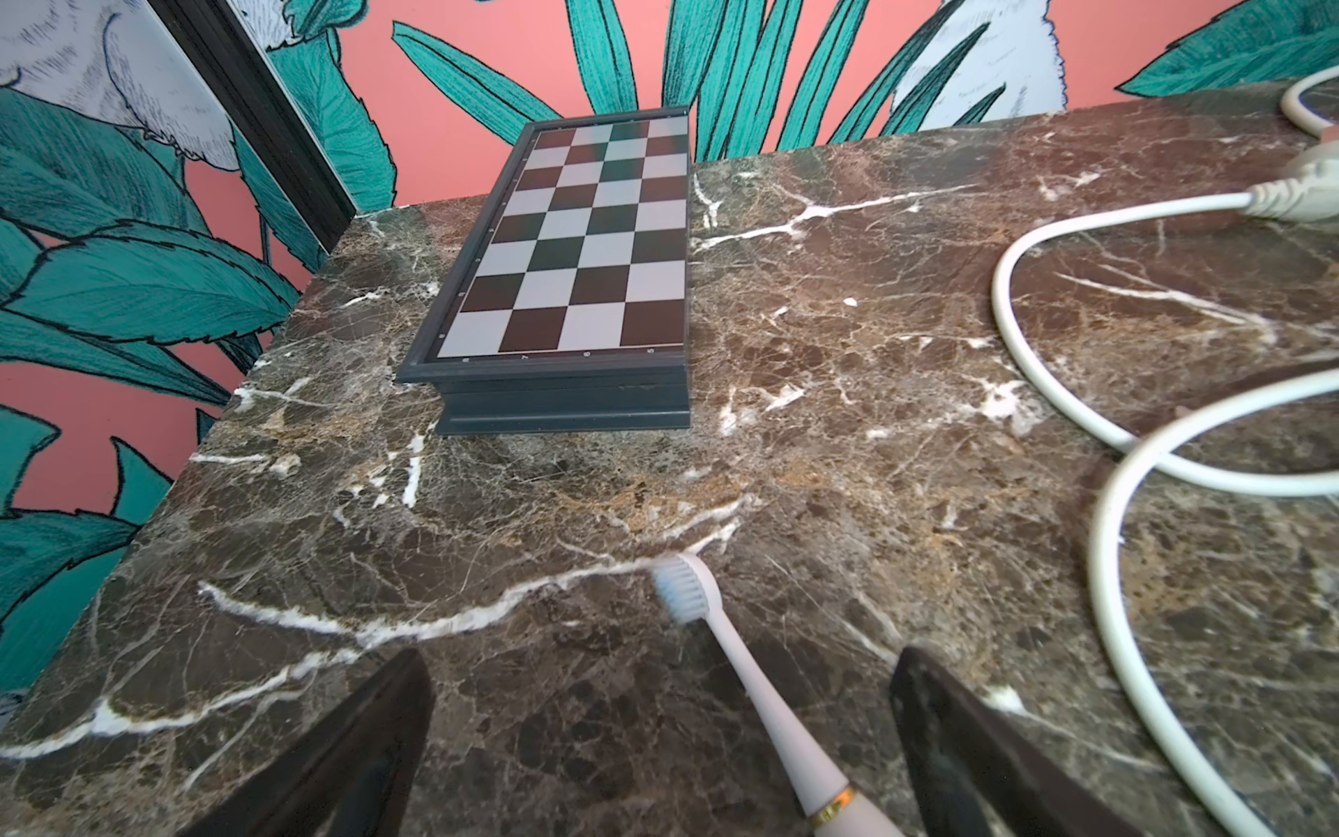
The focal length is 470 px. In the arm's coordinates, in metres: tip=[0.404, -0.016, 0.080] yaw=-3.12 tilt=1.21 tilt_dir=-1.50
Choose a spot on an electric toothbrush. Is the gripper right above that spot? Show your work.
Electric toothbrush: pixel (754, 697)
Going straight down, the gripper lands at: (687, 735)
Gap right in the image: about 0.021 m
Gap up in the image: about 0.007 m
Image right, in the arm's axes = (cos(yaw), sin(yaw)) = (cos(-3.12), sin(-3.12)) = (-1.000, -0.022)
Image up, in the arm's axes = (-sin(yaw), cos(yaw)) = (0.022, -1.000)
Move = gap right * image right + gap up * image up = 0.021 * (-1.000, -0.022) + 0.007 * (0.022, -1.000) = (-0.021, -0.007) m
New position = tip + move = (0.404, -0.016) + (-0.021, -0.007) = (0.383, -0.023) m
Distance to move = sqrt((-0.021)^2 + (-0.007)^2) = 0.022 m
Lined up (within 0.02 m)? 0.022 >= 0.02, so no
